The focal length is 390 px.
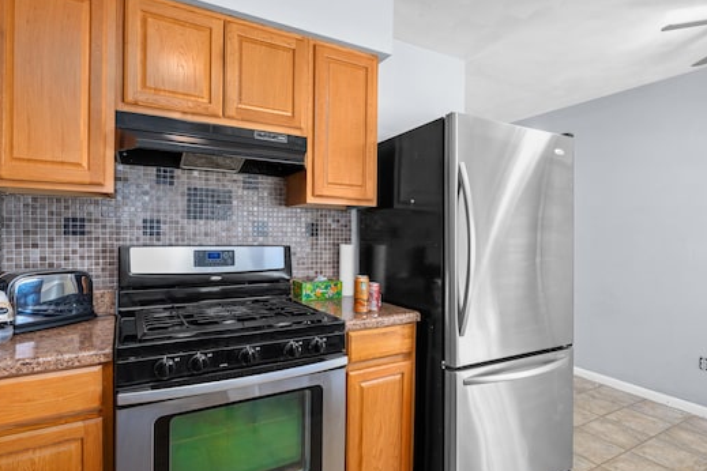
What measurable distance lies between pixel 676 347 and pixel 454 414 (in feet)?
8.23

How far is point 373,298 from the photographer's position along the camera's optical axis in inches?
77.8

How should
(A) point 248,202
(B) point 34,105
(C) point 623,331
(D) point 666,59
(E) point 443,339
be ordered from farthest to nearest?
(C) point 623,331, (D) point 666,59, (A) point 248,202, (E) point 443,339, (B) point 34,105

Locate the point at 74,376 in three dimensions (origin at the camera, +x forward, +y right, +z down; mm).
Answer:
(1188, -853, 430)

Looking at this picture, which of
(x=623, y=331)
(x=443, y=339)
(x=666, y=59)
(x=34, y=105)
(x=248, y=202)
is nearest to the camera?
(x=34, y=105)

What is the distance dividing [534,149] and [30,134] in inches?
83.7

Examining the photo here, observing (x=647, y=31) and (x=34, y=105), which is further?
(x=647, y=31)

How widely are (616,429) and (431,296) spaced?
6.61ft

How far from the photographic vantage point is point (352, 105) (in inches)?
80.6

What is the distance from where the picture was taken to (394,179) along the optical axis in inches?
83.6

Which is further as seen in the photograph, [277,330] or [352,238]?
[352,238]

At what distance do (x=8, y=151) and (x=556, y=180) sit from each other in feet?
7.71

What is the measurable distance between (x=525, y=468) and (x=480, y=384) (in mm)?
567

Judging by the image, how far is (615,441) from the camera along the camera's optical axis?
2.57 m

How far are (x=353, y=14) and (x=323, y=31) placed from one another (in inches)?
8.5

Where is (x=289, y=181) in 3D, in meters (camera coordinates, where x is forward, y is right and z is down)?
(2.16, -0.36, -0.30)

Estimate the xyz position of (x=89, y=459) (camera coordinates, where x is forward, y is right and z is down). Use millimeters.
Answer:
(1216, -825, 698)

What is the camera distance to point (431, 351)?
1838 mm

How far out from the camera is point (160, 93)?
1596 mm

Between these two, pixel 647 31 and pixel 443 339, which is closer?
pixel 443 339

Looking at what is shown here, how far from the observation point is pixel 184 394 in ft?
4.24

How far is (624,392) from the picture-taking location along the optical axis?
3.39m

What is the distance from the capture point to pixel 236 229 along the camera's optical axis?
6.78ft
